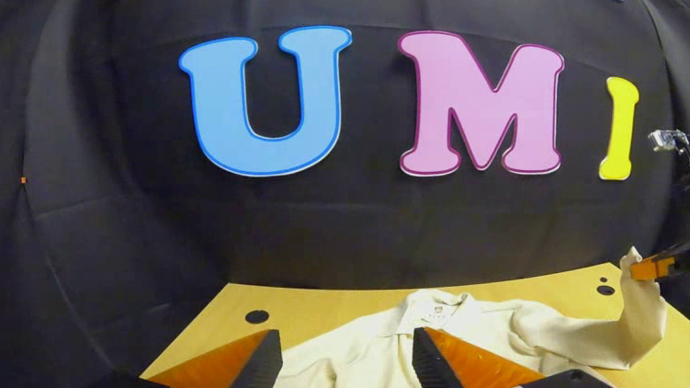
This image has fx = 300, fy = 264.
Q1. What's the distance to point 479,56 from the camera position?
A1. 44.2 centimetres

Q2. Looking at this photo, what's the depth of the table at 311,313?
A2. 59.2 centimetres

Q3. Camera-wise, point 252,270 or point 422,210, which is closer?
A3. Point 422,210

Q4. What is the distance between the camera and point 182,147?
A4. 54.6 centimetres

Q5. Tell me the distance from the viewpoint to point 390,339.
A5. 45.4 centimetres

